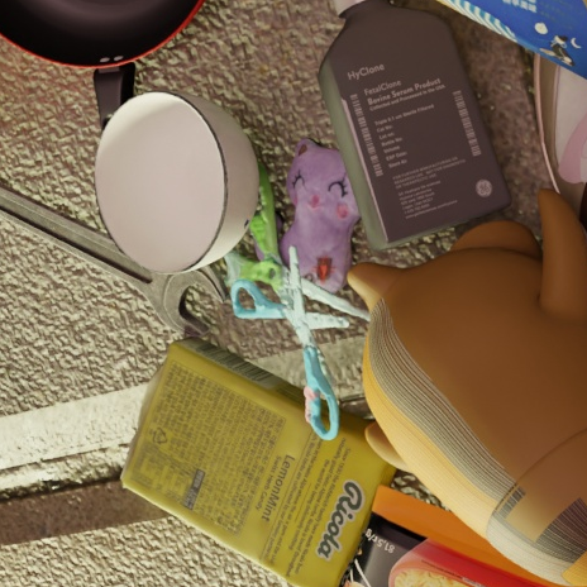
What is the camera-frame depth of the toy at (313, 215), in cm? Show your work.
Opposite edges: (330, 148), (313, 282)
True size across the line of sight ≈ 8.9 cm
Apparent size = √((330 - 313)² + (282 - 148)²) = 135 px
Focal length ≈ 1160 px
Depth = focal length · true size / apparent size = 1160 · 8.9 / 135 = 76.5 cm
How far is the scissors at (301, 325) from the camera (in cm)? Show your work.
Opposite edges: (225, 258), (339, 431)
True size across the line of sight ≈ 13.0 cm
Apparent size = √((339 - 225)² + (431 - 258)²) = 207 px
Depth = focal length · true size / apparent size = 1160 · 13.0 / 207 = 72.9 cm
